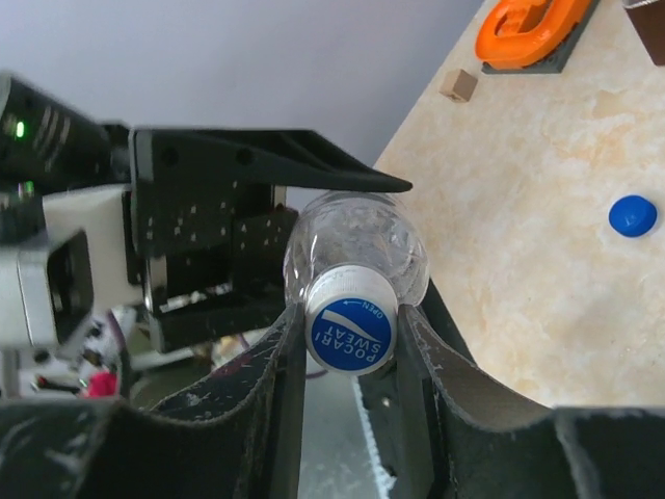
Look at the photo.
Asked to hand over the left-hand one of the two as seen in the picture, which would you give, the labelled bottle seen at 349,286 or the blue cap seen at 634,212?
A) the labelled bottle B) the blue cap
=> A)
To make 'the labelled bottle seen at 349,286 is ___ the camera than the blue cap seen at 634,212' false, which would you put in the blank, closer to or farther from?
A) farther from B) closer to
=> A)
After rotating this photo by 360 degrees, is the blue cap seen at 634,212 to the left or right of the labelled bottle seen at 349,286?
A) right B) left
=> A)
Which fits the blank to make this false, farther from or closer to: 'the labelled bottle seen at 349,286 is ___ the camera than the blue cap seen at 634,212'?
A) closer to B) farther from
=> B)
